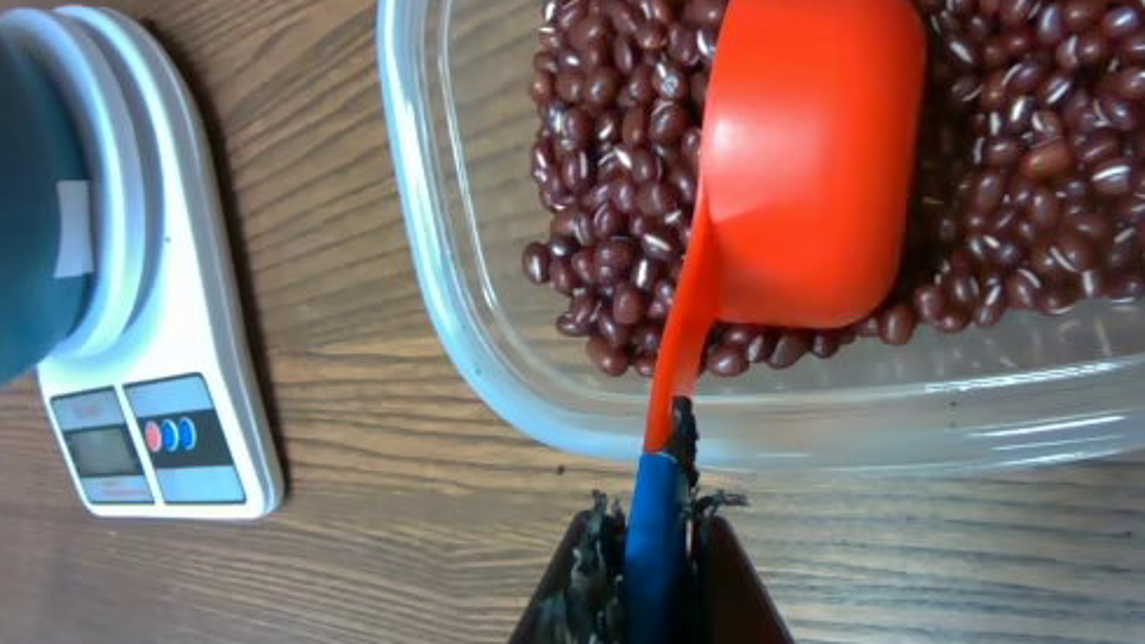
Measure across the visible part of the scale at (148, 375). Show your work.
Real span: about 21.2 cm
Opposite edges: (66, 8), (179, 515)
Span in pixels = sqrt((179 - 66)^2 + (515 - 8)^2) = 519 px
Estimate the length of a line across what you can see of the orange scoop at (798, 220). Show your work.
Real span: about 3.1 cm
Opposite edges: (697, 201), (899, 240)
Span in pixels = sqrt((899 - 697)^2 + (240 - 201)^2) = 206 px
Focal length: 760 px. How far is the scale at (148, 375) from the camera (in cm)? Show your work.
Depth = focal length * real span / span in pixels = 760 * 21.2 / 519 = 31.0 cm
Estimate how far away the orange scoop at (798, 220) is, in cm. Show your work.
Depth = focal length * real span / span in pixels = 760 * 3.1 / 206 = 11.4 cm
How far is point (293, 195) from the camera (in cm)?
28.5
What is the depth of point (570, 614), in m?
0.066
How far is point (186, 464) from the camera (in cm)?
31.3
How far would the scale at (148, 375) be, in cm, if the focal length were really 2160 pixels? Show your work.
Depth = focal length * real span / span in pixels = 2160 * 21.2 / 519 = 88.2 cm
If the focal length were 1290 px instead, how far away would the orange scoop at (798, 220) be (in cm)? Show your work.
Depth = focal length * real span / span in pixels = 1290 * 3.1 / 206 = 19.4 cm
